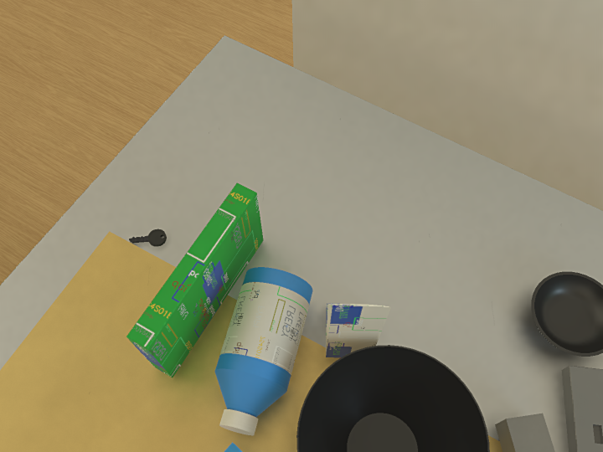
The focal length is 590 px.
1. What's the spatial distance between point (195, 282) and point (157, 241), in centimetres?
13.9 cm
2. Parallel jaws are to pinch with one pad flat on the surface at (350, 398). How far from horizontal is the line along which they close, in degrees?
40°
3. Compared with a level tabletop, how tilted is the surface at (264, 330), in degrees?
6°
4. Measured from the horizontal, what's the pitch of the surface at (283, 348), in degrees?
44°
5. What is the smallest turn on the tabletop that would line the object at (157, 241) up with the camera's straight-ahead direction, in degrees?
76°
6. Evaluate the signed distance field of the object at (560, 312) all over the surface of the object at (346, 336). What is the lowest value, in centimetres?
14.8 cm
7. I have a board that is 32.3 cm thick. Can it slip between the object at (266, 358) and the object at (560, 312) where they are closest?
no
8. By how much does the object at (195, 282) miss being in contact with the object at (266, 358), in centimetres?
1.4 cm
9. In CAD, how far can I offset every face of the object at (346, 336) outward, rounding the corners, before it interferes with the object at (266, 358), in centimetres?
1.6 cm
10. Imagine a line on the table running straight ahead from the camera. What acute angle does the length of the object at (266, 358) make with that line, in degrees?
15°
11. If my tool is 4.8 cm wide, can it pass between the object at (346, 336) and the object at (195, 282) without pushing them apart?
yes
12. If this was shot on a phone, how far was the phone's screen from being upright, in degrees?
63°
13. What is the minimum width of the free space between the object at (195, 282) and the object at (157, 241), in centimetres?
6.7 cm
